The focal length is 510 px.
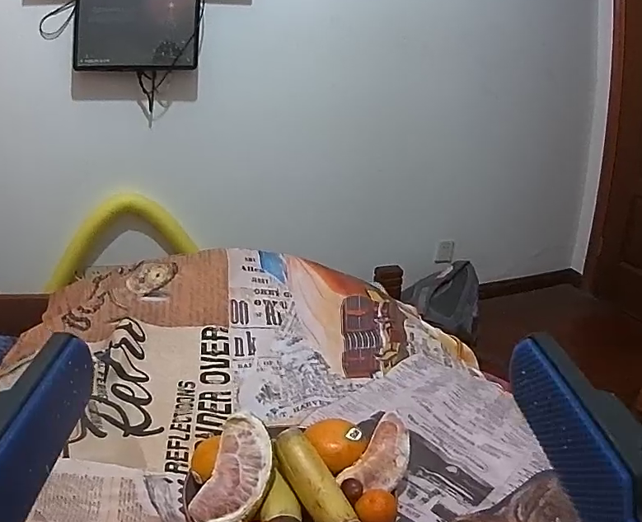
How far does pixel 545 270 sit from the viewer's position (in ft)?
7.920

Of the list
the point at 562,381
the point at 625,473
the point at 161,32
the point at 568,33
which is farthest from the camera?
the point at 568,33

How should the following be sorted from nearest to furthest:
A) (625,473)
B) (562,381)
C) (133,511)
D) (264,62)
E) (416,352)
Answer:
(625,473)
(562,381)
(133,511)
(416,352)
(264,62)

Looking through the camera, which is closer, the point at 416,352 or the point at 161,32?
the point at 416,352

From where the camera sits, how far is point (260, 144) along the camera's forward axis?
1680mm

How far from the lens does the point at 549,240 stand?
2.345 meters

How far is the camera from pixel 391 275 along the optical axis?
125.6 centimetres

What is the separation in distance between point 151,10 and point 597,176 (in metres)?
2.118

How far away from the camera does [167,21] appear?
1.354 meters

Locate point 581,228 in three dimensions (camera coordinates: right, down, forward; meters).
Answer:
(1.347, -0.131, 2.377)

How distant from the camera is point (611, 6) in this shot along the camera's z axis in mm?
1908

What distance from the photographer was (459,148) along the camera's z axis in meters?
1.966

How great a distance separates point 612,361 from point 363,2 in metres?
1.698

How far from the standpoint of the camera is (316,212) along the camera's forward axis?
184.3 cm

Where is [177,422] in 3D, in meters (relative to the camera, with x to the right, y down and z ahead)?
(-0.160, 0.187, 0.541)

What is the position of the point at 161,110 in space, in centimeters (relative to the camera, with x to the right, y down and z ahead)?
(-51.3, -47.8, 152.3)

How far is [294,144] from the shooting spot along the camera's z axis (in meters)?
1.722

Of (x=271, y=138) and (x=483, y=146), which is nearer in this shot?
(x=271, y=138)

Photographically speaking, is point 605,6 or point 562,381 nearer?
point 562,381

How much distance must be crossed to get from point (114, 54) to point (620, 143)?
85.15 inches

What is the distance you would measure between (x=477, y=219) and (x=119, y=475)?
194.5 centimetres

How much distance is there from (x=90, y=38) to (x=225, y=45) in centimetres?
44.6

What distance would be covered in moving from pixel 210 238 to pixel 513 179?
52.52 inches
